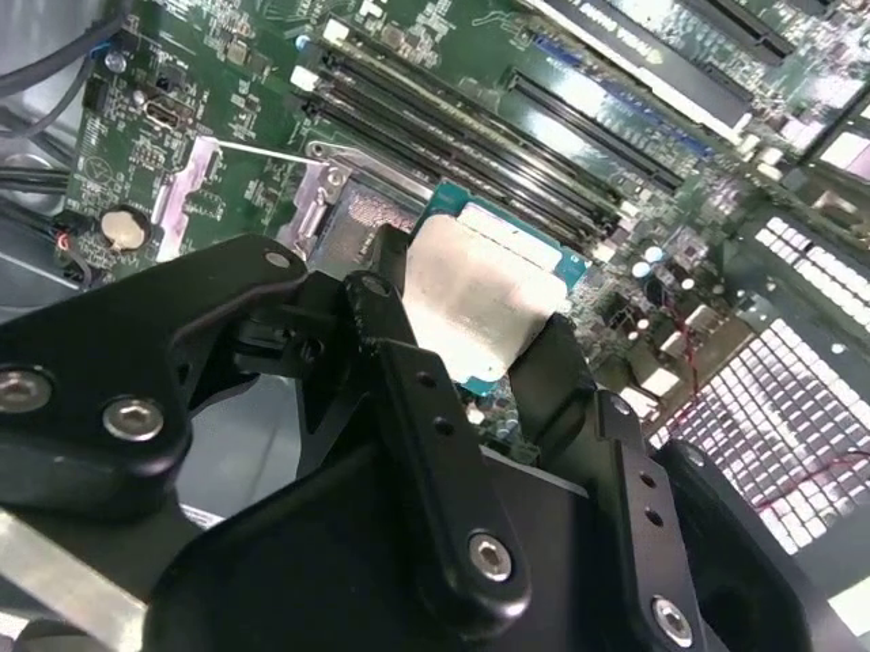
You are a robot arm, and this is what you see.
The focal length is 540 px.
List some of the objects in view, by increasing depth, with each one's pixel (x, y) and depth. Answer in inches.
1. black cable: [110, 22], 7.7 in
2. green motherboard: [615, 129], 9.2 in
3. black cable: [46, 143], 9.9 in
4. black cable: [36, 174], 10.1 in
5. black cable: [22, 186], 10.2 in
6. black cable: [87, 276], 10.4 in

